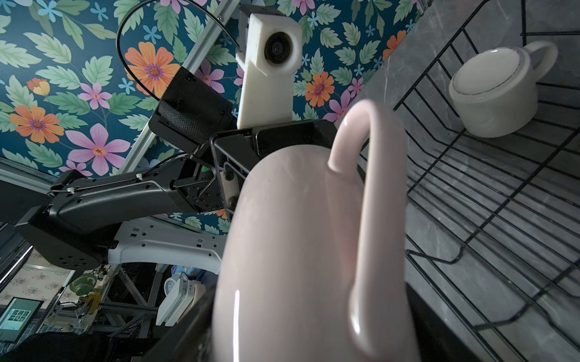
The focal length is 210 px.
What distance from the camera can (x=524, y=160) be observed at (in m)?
0.27

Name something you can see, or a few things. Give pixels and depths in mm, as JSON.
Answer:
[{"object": "cream mug", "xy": [495, 88], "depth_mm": 235}]

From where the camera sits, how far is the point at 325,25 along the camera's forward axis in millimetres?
561

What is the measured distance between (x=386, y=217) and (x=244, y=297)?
0.153ft

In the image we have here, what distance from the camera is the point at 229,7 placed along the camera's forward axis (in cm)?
48.5

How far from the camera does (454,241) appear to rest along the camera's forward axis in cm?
29.4

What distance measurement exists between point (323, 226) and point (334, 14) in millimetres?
656

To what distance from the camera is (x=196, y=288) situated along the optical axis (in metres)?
0.65

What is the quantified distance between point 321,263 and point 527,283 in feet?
1.04

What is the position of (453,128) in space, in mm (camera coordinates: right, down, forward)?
(292, -88, 358)

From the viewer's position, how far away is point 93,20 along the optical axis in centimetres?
47.6

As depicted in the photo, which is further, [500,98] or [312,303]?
[500,98]

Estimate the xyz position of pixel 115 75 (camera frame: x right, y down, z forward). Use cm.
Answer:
(-41.8, -23.7, 53.1)

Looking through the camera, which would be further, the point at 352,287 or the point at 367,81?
the point at 367,81

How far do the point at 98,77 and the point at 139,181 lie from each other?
41.7cm

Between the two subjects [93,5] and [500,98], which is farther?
[93,5]

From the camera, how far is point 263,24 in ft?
0.42

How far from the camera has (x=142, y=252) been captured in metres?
0.38
